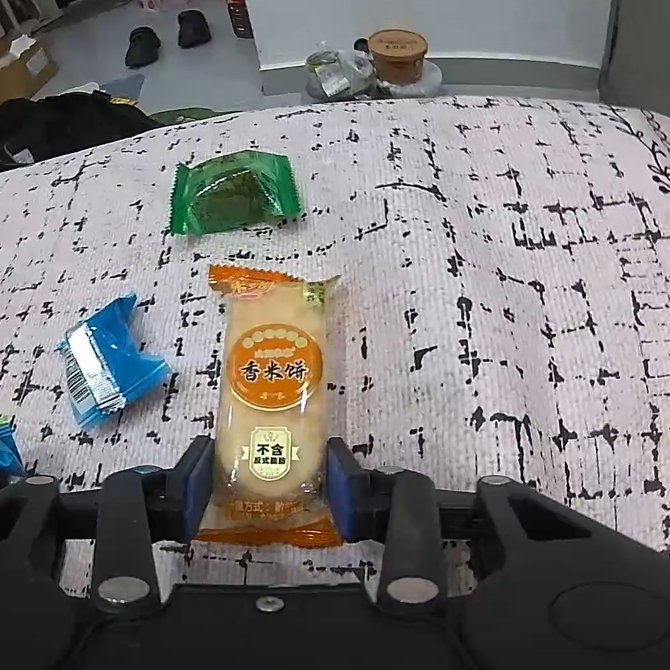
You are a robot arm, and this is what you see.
To find the black-and-white patterned cloth @ [554, 307] in a copy of this photo flipped top-to-bottom, should you look on the right or left?
=> Right
Is the black-and-white patterned cloth @ [554, 307] most distant from the left or right edge of the photo?
=> Left
